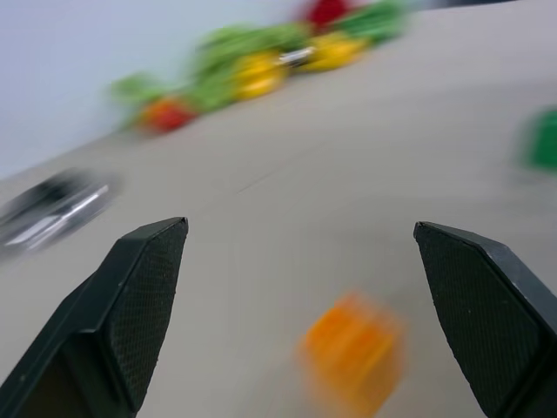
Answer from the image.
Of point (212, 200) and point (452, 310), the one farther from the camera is point (212, 200).
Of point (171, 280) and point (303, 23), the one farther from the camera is point (303, 23).
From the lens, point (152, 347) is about 7 centimetres away.
